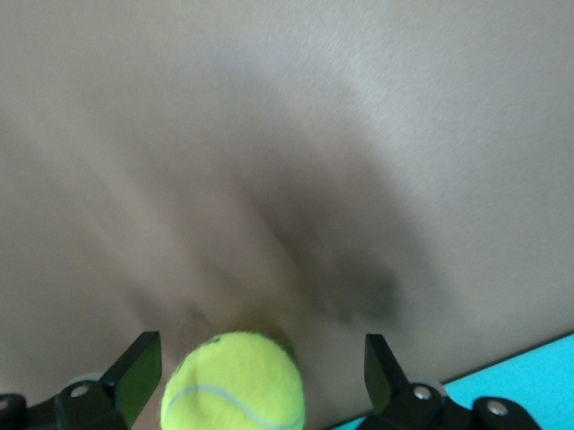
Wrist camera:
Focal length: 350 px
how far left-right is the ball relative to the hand Left: 1 cm.
